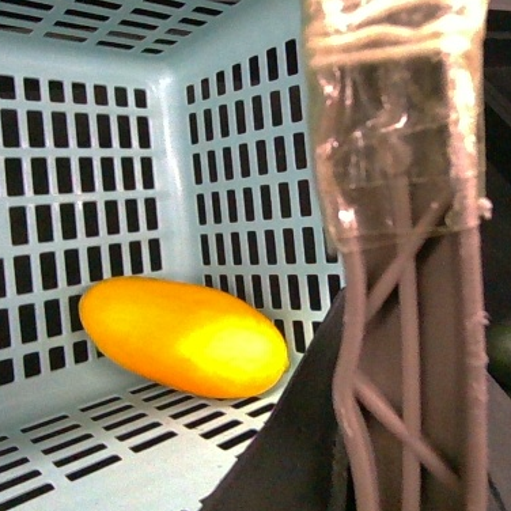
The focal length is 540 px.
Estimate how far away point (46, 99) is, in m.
0.299
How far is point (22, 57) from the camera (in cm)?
29.1
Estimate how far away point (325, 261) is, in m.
0.276
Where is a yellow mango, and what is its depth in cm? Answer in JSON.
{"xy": [192, 337], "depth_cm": 27.4}
